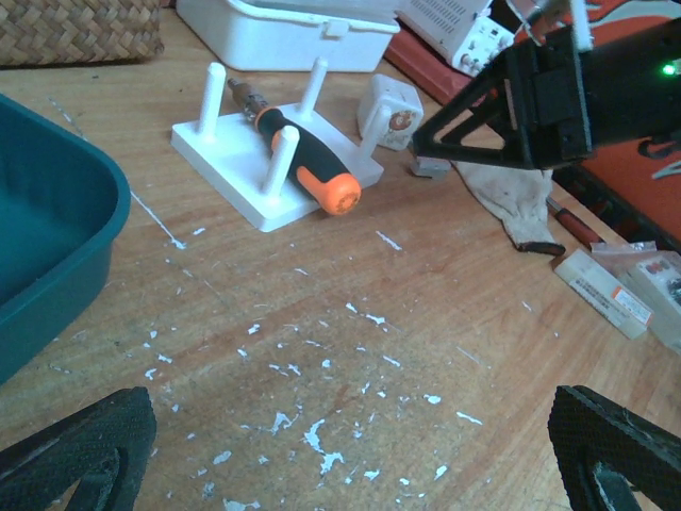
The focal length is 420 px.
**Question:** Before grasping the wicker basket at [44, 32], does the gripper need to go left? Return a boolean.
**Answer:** True

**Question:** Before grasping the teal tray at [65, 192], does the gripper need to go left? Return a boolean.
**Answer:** True

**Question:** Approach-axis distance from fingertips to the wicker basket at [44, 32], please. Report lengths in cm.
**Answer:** Something like 28.3 cm.

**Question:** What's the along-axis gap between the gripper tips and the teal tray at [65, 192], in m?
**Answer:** Around 0.146 m forward.

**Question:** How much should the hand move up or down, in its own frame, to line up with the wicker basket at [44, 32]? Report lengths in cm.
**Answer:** Shift 9.3 cm up.

